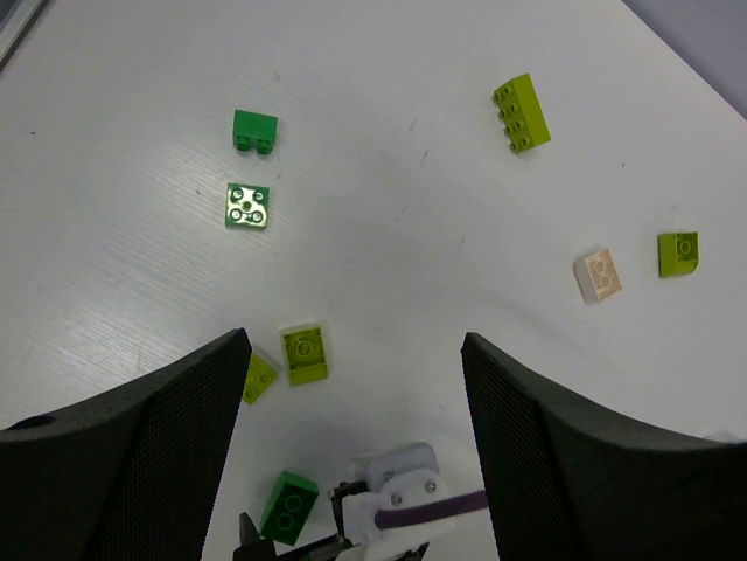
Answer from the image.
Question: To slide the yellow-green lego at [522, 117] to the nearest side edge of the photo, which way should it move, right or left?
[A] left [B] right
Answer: [B] right

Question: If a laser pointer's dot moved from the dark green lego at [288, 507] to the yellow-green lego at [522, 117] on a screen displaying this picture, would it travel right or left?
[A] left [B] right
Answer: [B] right

